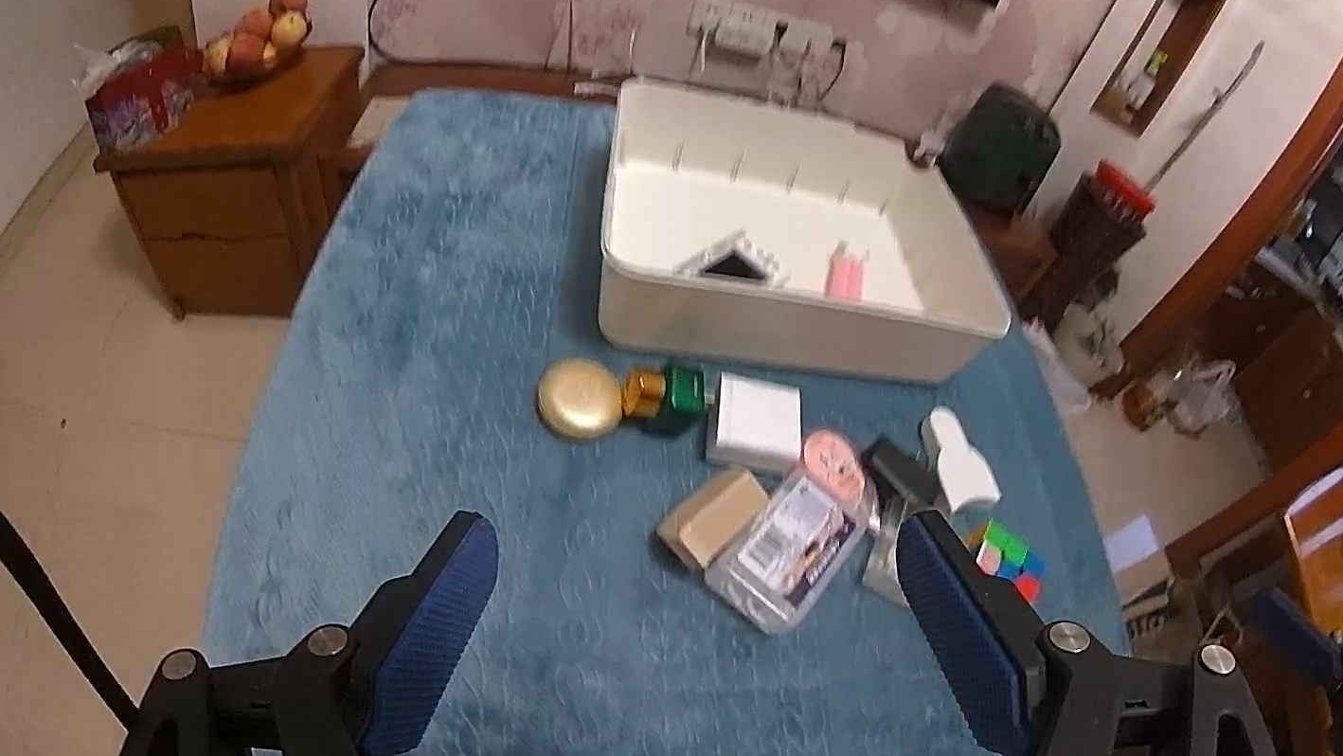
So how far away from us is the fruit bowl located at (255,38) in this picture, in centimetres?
69.0 centimetres.
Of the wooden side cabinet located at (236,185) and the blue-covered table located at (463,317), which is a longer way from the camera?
The wooden side cabinet.
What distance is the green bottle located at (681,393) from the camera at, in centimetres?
34.3 centimetres.
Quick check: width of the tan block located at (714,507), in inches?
1.4 inches.
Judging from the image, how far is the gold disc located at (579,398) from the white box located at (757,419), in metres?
0.108 metres.
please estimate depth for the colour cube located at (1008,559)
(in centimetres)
30.7 centimetres.
